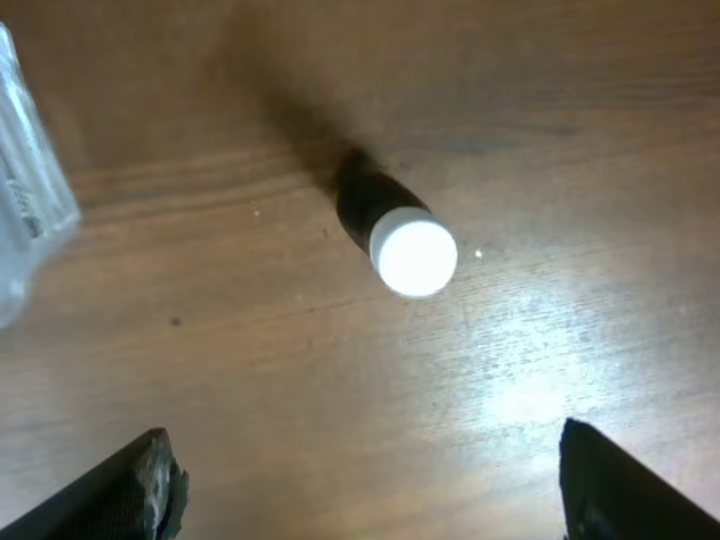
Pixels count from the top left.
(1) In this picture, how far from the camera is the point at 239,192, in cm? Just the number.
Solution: 27.7
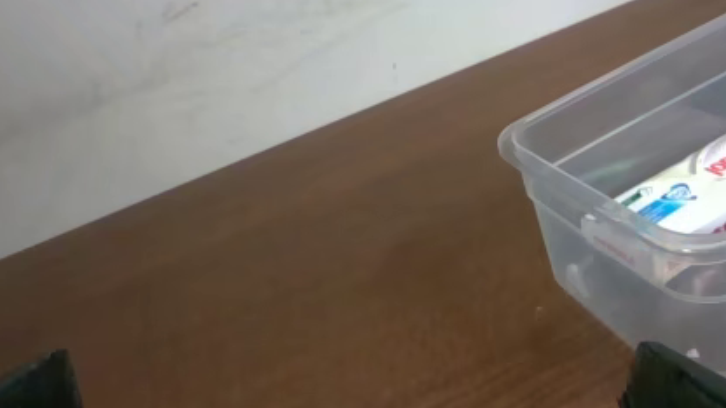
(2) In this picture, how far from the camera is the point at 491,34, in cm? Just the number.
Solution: 61.9
